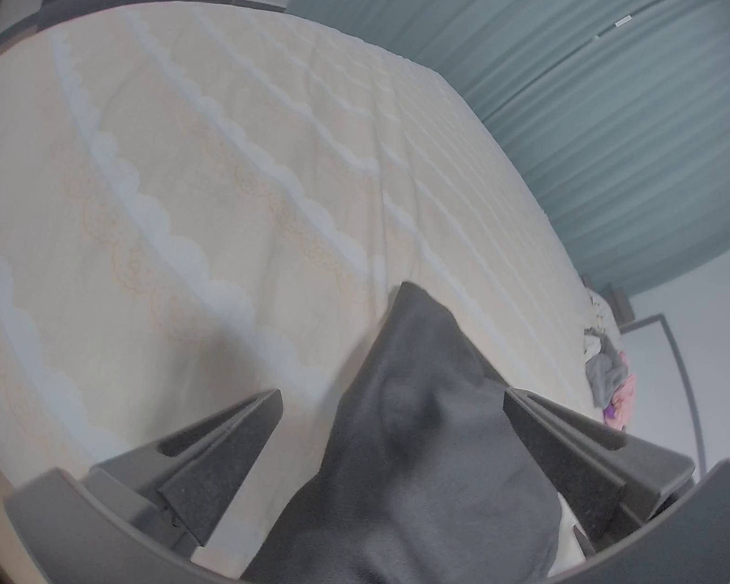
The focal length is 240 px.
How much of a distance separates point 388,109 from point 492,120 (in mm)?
1262

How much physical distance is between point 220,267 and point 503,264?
340mm

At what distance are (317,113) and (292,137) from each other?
0.056 metres

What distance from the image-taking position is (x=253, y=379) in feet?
0.307

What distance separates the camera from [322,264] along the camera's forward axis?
13.7cm

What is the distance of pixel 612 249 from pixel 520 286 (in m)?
1.669

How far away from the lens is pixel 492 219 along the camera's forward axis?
13.94 inches

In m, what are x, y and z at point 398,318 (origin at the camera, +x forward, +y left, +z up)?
(0.137, -0.019, -0.015)

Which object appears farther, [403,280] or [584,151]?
[584,151]

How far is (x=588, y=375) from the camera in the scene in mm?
462

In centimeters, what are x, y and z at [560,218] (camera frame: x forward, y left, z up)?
(121.3, -124.7, 46.5)

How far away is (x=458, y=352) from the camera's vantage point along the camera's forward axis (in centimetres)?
14.7

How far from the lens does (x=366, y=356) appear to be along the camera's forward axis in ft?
0.435

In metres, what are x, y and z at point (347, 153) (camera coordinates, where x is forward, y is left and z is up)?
(0.187, 0.017, 0.116)

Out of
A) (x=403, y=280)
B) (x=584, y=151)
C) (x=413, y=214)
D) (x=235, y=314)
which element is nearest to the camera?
(x=235, y=314)

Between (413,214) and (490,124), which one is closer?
(413,214)

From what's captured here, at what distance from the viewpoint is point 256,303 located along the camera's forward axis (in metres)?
0.105

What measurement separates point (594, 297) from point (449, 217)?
5.102ft

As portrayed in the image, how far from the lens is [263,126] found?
0.465 ft

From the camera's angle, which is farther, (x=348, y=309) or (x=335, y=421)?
(x=348, y=309)

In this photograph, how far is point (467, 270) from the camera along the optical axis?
0.241 m

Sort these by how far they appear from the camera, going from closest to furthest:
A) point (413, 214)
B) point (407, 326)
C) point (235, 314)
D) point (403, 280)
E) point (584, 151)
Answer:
1. point (235, 314)
2. point (407, 326)
3. point (403, 280)
4. point (413, 214)
5. point (584, 151)

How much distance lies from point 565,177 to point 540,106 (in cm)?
45.0
